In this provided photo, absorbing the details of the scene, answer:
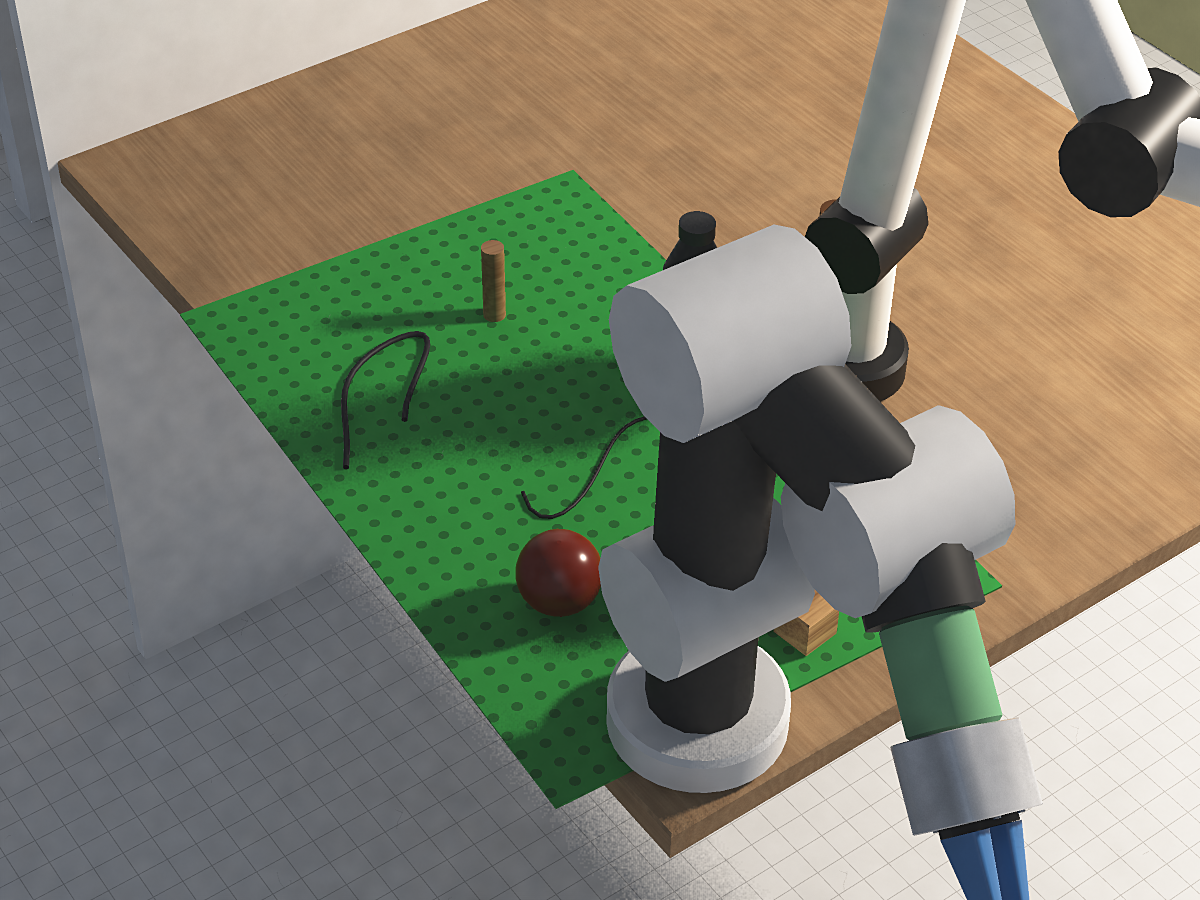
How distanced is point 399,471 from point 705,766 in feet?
1.33

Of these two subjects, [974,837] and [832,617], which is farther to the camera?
[832,617]

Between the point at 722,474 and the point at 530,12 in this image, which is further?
the point at 530,12

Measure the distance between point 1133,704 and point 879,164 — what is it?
1.07 m

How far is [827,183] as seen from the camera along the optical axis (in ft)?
6.93

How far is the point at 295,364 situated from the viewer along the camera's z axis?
1916 millimetres

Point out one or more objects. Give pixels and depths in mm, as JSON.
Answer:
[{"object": "cylinder", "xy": [493, 280], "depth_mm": 1927}]

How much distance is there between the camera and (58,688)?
258.1 cm

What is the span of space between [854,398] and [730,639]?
0.21 m

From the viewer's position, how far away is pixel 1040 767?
98.84 inches

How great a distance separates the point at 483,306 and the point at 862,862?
2.718 feet

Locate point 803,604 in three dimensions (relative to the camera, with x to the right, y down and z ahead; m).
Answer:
(0.139, 0.105, 1.521)

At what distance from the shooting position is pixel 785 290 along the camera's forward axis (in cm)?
132.8

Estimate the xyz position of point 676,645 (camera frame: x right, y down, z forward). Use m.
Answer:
(0.051, 0.129, 1.474)

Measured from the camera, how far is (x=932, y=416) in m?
1.42

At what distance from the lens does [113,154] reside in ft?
7.01

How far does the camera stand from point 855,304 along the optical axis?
1.83 meters

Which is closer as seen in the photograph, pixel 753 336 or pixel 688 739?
pixel 753 336
